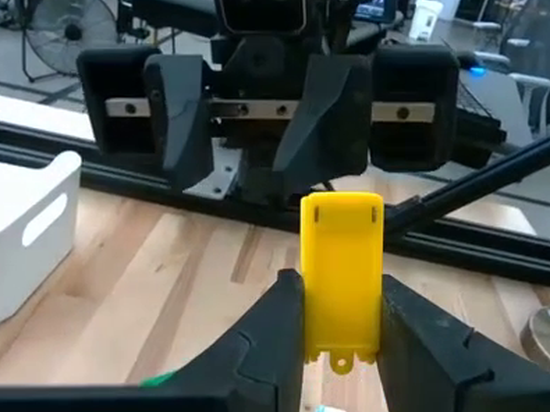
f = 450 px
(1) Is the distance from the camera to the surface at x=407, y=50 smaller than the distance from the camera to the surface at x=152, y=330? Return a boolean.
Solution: true
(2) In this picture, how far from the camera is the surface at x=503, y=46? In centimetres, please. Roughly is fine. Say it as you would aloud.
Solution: three hundred eighteen centimetres
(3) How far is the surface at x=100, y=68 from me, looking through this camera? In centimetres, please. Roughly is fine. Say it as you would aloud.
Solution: twenty-three centimetres
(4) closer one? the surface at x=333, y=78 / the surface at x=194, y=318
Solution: the surface at x=333, y=78
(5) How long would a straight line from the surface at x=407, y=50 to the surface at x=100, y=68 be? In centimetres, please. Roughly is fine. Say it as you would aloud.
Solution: fifteen centimetres
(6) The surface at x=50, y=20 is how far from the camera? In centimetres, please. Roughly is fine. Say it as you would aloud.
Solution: two hundred eighty-five centimetres
